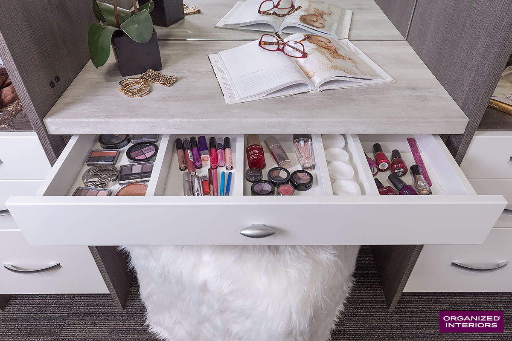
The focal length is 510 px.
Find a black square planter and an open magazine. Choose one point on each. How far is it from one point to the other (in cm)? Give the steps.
Black square planter: at (135, 54), depth ≈ 123.6 cm
Open magazine: at (294, 72), depth ≈ 120.3 cm
Offset in the image plane ≈ 38.5 cm
Depth offset = 123.6 - 120.3 = 3.3 cm
Total distance = √(offset in the image plane² + depth offset²) = √(38.5² + 3.3²) = 38.6 cm
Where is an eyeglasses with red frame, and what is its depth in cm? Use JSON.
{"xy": [286, 46], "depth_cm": 132.2}
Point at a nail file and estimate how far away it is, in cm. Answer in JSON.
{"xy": [419, 159], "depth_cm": 123.7}
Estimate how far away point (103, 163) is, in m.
1.221
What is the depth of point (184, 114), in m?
1.142
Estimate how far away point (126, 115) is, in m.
1.140
